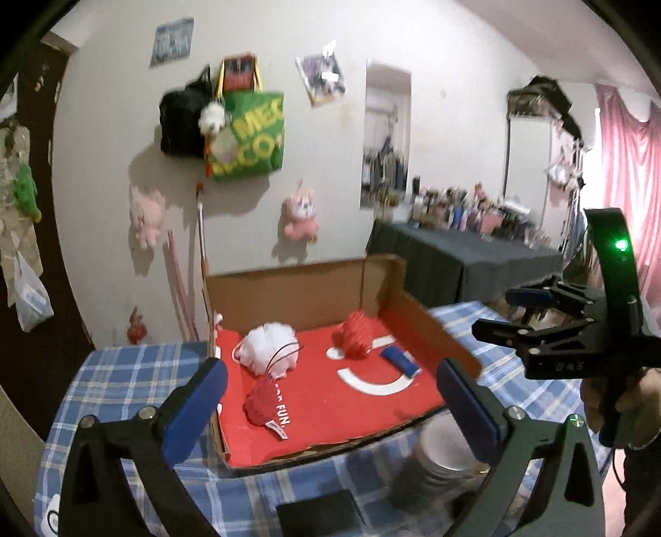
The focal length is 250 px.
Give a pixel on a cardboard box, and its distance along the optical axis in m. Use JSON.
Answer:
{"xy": [289, 285], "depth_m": 0.431}

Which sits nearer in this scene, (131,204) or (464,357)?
(464,357)

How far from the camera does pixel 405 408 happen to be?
1.063ft

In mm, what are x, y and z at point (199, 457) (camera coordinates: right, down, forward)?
(-163, 211, 229)

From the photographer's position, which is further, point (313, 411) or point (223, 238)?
point (223, 238)

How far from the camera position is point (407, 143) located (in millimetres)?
1235

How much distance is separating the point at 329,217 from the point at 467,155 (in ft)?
3.568

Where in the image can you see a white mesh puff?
(269, 349)

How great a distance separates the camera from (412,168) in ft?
4.318

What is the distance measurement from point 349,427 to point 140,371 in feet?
1.203

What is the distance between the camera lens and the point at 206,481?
19.9 cm

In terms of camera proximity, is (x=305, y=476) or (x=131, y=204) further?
(x=131, y=204)

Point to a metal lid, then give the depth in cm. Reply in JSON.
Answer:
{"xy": [438, 463], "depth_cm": 14.0}

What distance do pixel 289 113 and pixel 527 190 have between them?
173.6 cm

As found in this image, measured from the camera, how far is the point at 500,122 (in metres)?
1.345

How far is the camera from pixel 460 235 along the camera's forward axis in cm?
119.2

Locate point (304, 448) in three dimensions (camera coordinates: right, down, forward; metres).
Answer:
(-0.033, 0.197, 0.262)

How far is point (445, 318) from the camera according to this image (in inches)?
21.54

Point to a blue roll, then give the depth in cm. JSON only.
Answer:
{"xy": [399, 362], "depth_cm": 39.8}

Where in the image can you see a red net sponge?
(357, 335)

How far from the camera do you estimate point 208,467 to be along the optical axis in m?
0.219

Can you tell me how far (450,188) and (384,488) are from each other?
1.549m
